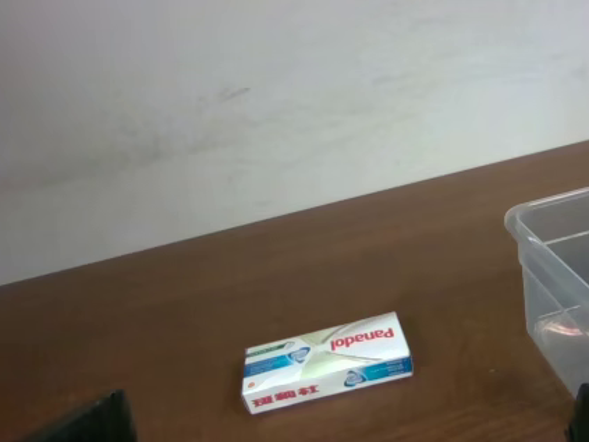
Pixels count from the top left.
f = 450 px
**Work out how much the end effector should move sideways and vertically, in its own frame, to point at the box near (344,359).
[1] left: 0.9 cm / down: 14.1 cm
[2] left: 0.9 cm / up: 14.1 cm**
1

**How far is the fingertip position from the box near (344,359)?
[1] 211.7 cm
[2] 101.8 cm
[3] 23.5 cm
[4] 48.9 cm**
3

